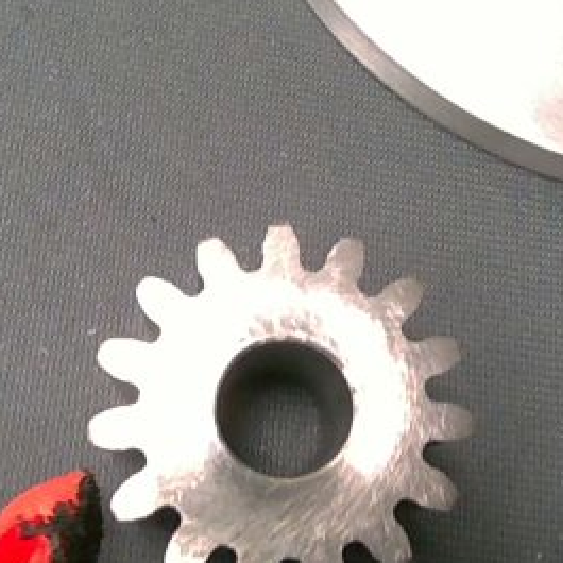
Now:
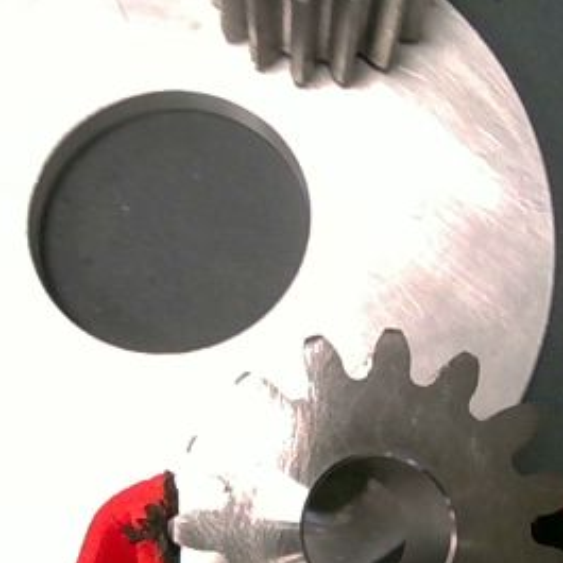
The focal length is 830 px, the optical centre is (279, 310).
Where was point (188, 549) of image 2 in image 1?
moved
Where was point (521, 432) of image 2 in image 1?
on the gripper
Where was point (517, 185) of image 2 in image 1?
out of view
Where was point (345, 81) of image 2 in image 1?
out of view
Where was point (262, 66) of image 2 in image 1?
out of view
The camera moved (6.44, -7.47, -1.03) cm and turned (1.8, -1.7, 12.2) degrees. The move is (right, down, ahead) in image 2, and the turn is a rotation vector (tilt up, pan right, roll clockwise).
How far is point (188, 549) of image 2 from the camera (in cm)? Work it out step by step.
Same point in image 1: it moved, so can't triangulate
Depth by eye ≈ 7.9 cm
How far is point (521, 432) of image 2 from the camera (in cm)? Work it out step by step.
Same point in image 1: it moves with the camera, so can't triangulate
Depth by eye ≈ 8.5 cm
